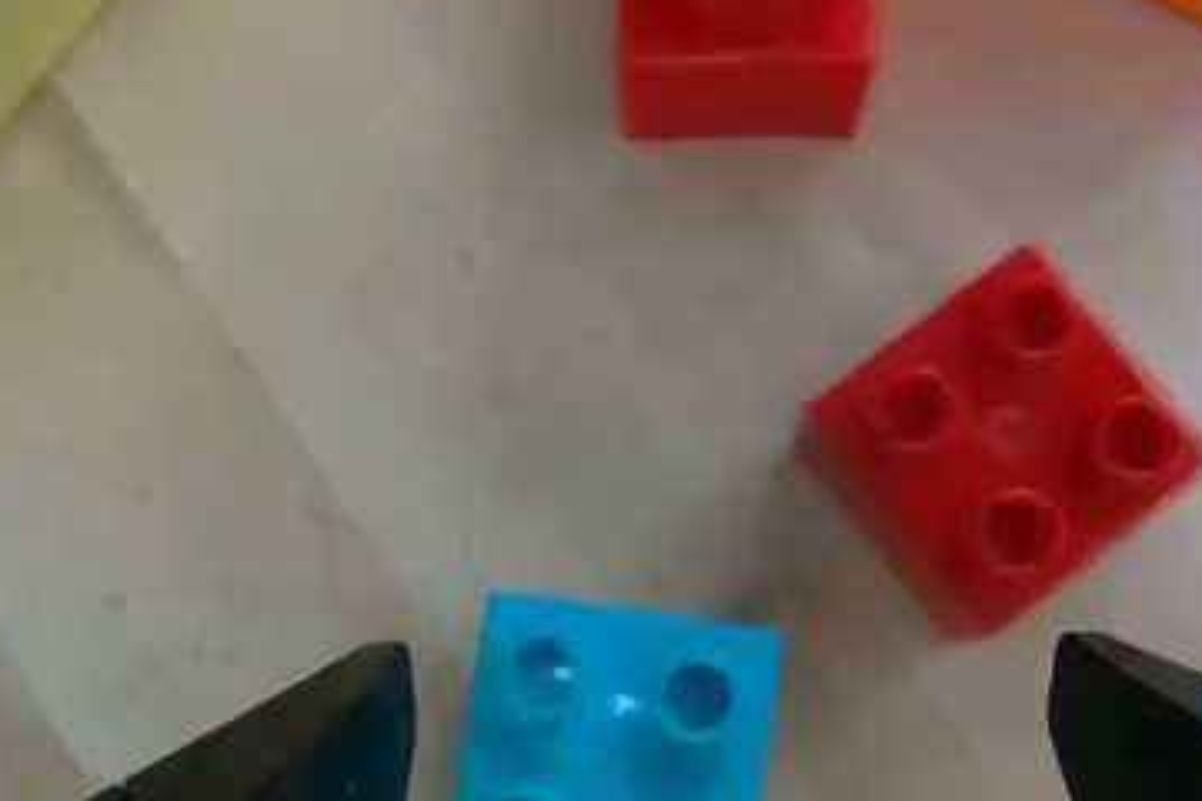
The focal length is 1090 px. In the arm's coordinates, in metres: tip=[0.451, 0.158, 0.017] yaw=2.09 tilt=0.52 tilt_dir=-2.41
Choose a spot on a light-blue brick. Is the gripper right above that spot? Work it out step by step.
Light-blue brick: pixel (602, 759)
Going straight down, the gripper lands at: (761, 698)
Error right in the image ≈ -0.016 m
Error up in the image ≈ -0.006 m
Image right, in the arm's axes = (cos(yaw), sin(yaw)) = (cos(2.09), sin(2.09)) = (-0.496, 0.868)
Image up, in the arm's axes = (-sin(yaw), cos(yaw)) = (-0.868, -0.496)
Move = error right × image right + error up × image up = -0.016 × (-0.496, 0.868) + (-0.006) × (-0.868, -0.496) = (0.013, -0.011) m
Target = tip + move = (0.451, 0.158) + (0.013, -0.011) = (0.464, 0.147) m
Distance to move = √(0.013² + (-0.011)²) = 0.017 m
Lined up (within 0.02 m)? 0.017 < 0.02, so yes
